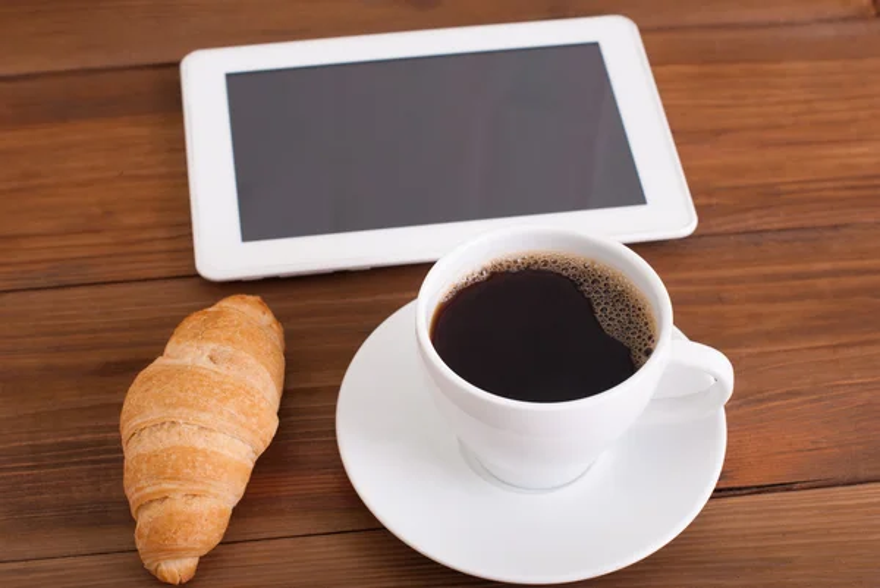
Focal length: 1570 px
| camera depth of the tablet seen at (423, 144) (mm) | 664 |
| viewer distance to pixel (600, 349) (mm) | 538 |
| depth to the croissant seen at (200, 431) (mm) | 544 |
| 3D dist the white coffee cup seen at (574, 421) to the black coffee seen at (543, 327) (mm) | 48 |
